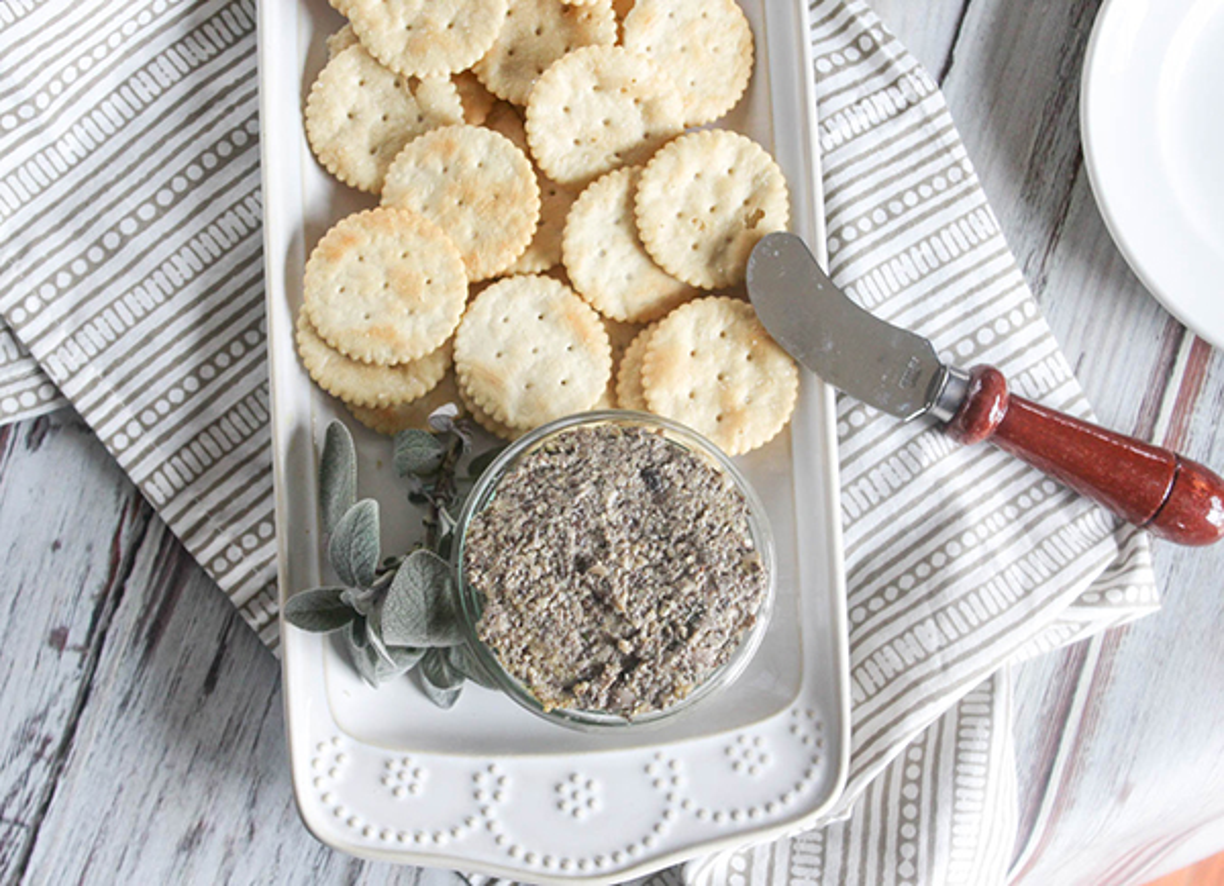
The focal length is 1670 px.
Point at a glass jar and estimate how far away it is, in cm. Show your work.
Position in the image: (476, 599)
Edges: (472, 656), (749, 484)
Apparent span = √((749 - 472)² + (656 - 484)²) = 326 px
True span ≈ 8.9 cm
Depth = focal length × true span / apparent span = 1670 × 8.9 / 326 = 45.6 cm
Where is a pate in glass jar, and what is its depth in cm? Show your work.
Position in the image: (613, 570)
Edges: (462, 607), (768, 533)
Apparent span = √((768 - 462)² + (607 - 533)²) = 315 px
True span ≈ 8.3 cm
Depth = focal length × true span / apparent span = 1670 × 8.3 / 315 = 44.0 cm
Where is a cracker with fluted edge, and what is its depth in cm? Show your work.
Position in the image: (384, 286)
Edges: (304, 284), (466, 288)
Apparent span = √((466 - 304)² + (288 - 284)²) = 162 px
True span ≈ 4.7 cm
Depth = focal length × true span / apparent span = 1670 × 4.7 / 162 = 48.5 cm
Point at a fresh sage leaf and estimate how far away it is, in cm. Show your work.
Position in the image: (337, 476)
Edges: (329, 533), (339, 423)
Apparent span = √((339 - 329)² + (533 - 423)²) = 110 px
True span ≈ 3.1 cm
Depth = focal length × true span / apparent span = 1670 × 3.1 / 110 = 47.1 cm
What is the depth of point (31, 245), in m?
0.52
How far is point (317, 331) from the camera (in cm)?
48.6
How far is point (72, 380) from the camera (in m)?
0.52
